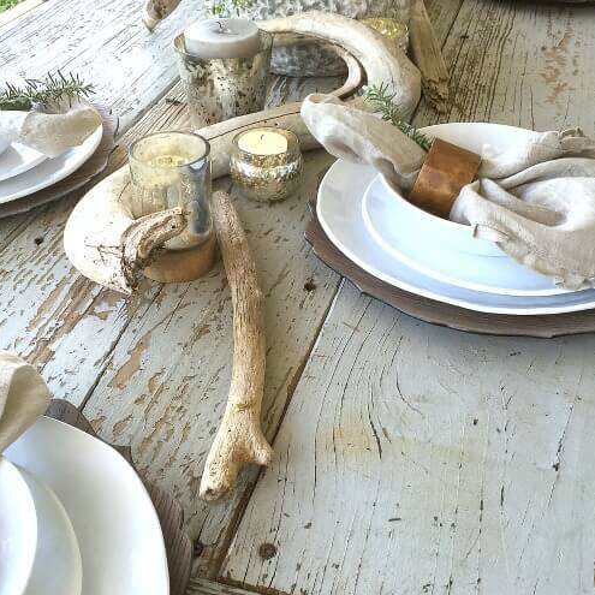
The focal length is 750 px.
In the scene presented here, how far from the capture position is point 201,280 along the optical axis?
0.73 metres

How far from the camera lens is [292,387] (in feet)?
2.05

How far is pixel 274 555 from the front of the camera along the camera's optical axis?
500mm

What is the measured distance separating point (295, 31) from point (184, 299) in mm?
463

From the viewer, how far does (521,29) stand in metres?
1.25

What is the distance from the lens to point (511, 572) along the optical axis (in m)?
0.49

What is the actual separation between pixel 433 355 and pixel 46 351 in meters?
0.34

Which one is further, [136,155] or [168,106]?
[168,106]

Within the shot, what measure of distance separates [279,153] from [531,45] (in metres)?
0.61

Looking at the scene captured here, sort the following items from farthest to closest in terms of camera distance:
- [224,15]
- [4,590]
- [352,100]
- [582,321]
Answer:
[224,15], [352,100], [582,321], [4,590]

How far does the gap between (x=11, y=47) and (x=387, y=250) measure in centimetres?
78

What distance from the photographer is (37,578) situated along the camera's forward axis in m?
0.41

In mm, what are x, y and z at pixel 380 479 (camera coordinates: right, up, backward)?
(60, -131, -546)

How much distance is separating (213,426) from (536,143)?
0.39 meters

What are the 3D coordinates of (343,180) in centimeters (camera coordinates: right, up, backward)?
(5, 12, -80)

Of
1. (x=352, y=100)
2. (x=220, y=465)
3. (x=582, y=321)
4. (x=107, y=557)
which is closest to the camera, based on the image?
(x=107, y=557)

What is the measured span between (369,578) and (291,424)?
0.47 feet

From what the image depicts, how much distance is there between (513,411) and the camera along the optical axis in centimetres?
60

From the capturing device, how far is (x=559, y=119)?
39.2 inches

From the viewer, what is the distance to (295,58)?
41.9 inches

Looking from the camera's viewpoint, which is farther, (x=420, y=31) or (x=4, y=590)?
(x=420, y=31)

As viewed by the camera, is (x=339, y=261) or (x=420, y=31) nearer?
(x=339, y=261)

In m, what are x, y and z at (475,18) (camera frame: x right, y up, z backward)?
(0.31, 0.49, -1.30)
